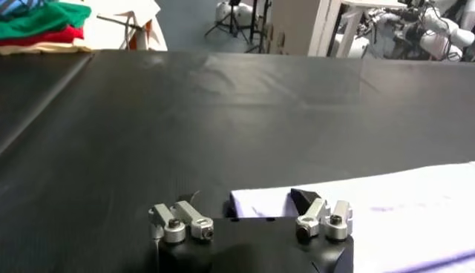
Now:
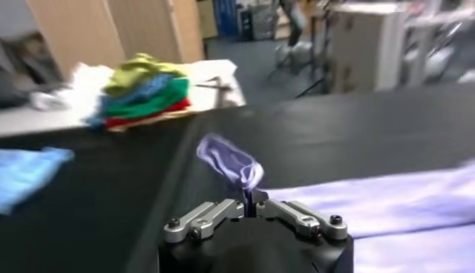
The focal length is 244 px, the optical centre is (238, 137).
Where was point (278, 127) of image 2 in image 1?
[189, 80]
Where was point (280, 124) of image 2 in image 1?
[192, 76]
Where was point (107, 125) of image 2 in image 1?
out of view
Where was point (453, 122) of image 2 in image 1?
[369, 97]
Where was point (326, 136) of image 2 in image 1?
[242, 96]
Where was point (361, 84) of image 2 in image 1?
[293, 54]
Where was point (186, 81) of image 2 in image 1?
[84, 8]
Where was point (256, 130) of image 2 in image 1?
[160, 81]
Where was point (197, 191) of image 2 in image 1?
[50, 154]
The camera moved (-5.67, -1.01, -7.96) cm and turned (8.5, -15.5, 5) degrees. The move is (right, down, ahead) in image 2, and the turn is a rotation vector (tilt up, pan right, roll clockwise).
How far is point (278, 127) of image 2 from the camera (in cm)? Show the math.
Same point in image 1: (189, 80)
Lens distortion: small
Without the rotation = (189, 80) rotated by (-8.5, 15.5, -5) degrees = (253, 119)
Disparity in x = 253 - 278 = -25 px
Pixels from centre = 253 - 238 = 15 px
Depth = (focal length * move right - pixels from centre * move ahead) / disparity = (244 * (-5.67) - 15 * (-7.96)) / (-25) = (-1383.48 - (-119.4)) / (-25) = -1264.08 / (-25) = 50.6 cm
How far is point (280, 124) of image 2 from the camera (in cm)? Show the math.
Same point in image 1: (192, 76)
Lens distortion: small
Without the rotation = (192, 76) rotated by (-8.5, 15.5, -5) degrees = (256, 115)
Disparity in x = 256 - 280 = -24 px
Pixels from centre = 256 - 238 = 18 px
Depth = (focal length * move right - pixels from centre * move ahead) / disparity = (244 * (-5.67) - 18 * (-7.96)) / (-24) = (-1383.48 - (-143.28)) / (-24) = -1240.2 / (-24) = 51.7 cm
